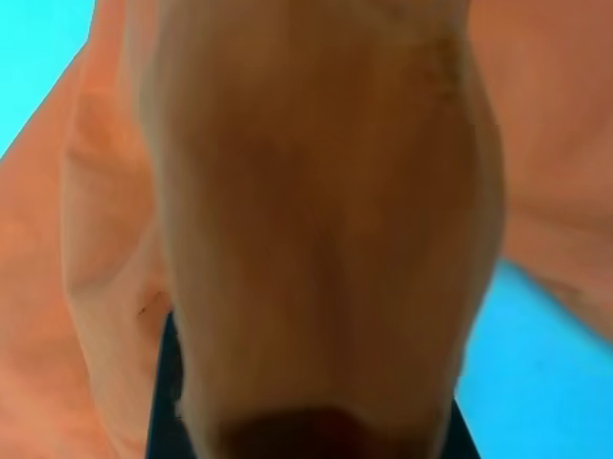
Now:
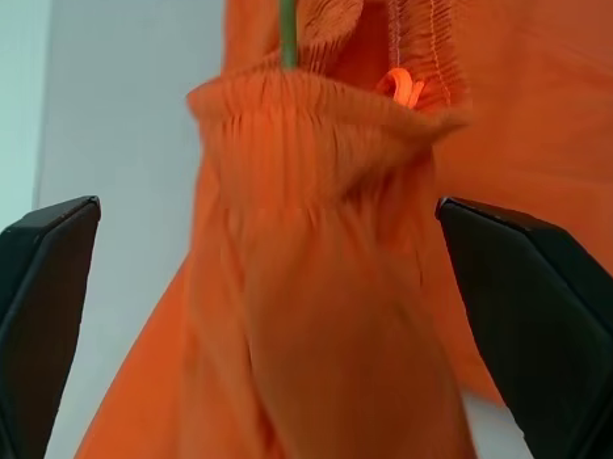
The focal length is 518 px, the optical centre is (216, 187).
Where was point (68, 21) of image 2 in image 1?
out of view
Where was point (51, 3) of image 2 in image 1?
out of view
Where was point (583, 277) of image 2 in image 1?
on the gripper
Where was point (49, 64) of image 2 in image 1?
out of view
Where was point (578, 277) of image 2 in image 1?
on the gripper
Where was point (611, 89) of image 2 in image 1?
out of view
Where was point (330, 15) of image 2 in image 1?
out of view
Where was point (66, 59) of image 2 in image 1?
out of view
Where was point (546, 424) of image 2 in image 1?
on the gripper
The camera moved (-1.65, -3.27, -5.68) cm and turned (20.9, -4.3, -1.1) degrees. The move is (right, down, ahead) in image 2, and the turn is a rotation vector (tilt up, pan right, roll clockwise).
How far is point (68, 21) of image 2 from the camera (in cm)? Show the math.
In image 1: out of view, so can't triangulate
Estimated depth ≈ 45.5 cm
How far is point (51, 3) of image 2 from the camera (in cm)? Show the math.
In image 1: out of view, so can't triangulate
Estimated depth ≈ 48.1 cm
